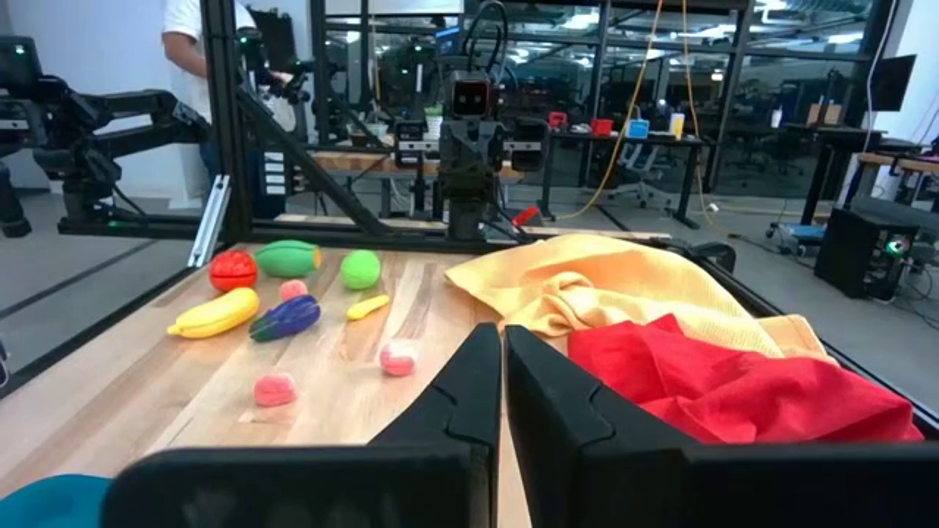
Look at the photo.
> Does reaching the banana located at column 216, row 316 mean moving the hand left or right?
left
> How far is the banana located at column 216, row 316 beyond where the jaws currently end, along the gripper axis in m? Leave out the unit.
0.319
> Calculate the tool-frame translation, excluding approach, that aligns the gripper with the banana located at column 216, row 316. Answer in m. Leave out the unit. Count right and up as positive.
-0.256, -0.159
